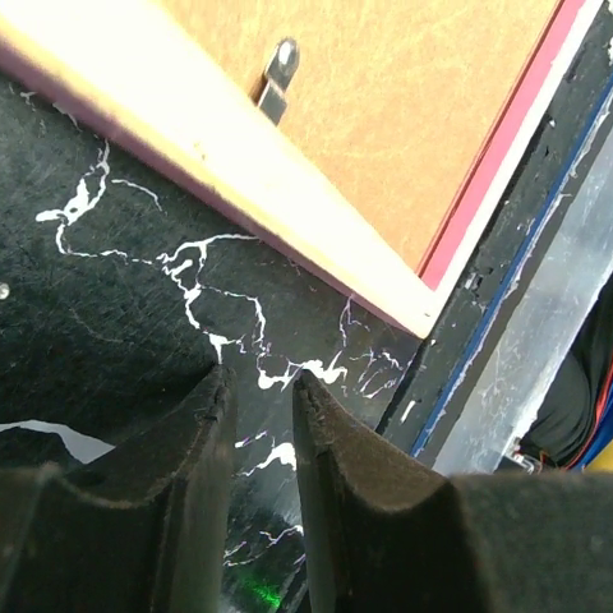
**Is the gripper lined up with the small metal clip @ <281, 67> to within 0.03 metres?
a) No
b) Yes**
a

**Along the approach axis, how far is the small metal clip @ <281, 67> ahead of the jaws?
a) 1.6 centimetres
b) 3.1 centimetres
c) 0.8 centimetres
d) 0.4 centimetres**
b

